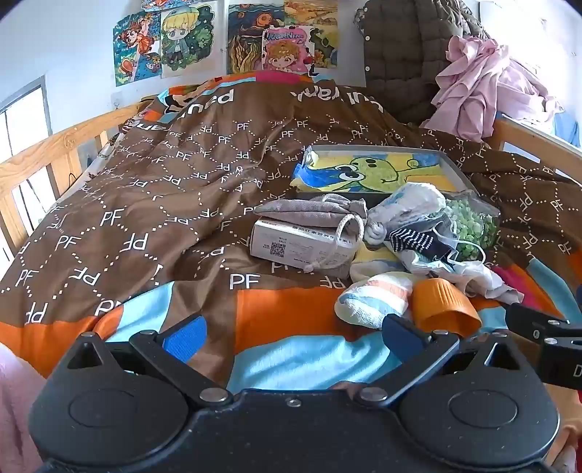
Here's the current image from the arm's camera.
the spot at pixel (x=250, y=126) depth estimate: 68.9 cm.
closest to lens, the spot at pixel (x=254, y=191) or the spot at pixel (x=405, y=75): The spot at pixel (x=254, y=191).
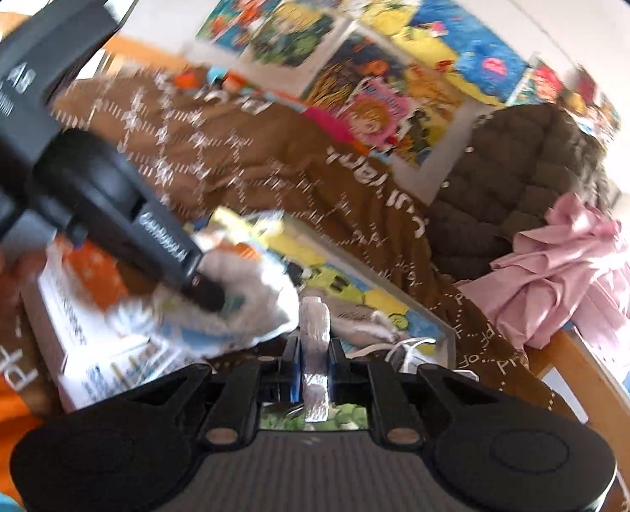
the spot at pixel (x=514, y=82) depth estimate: 94.8 cm.
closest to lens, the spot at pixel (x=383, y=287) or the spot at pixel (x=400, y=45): The spot at pixel (x=383, y=287).
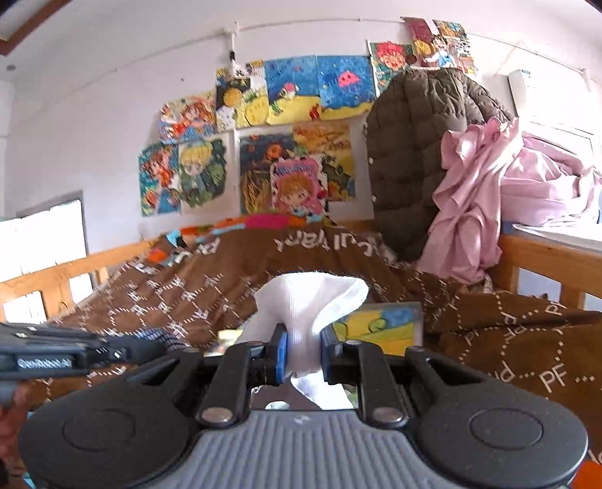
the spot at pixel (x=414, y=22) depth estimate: 115.1 cm.
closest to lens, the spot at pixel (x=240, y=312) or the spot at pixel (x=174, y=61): The spot at pixel (x=240, y=312).
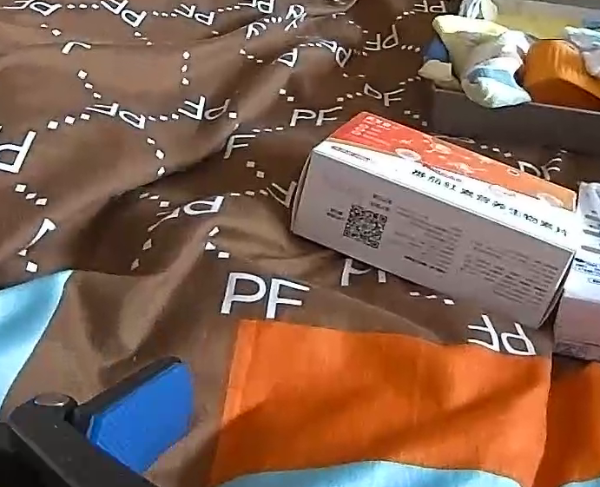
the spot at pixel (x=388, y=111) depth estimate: 45.6 cm.
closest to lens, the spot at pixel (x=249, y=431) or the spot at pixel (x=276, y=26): The spot at pixel (x=249, y=431).
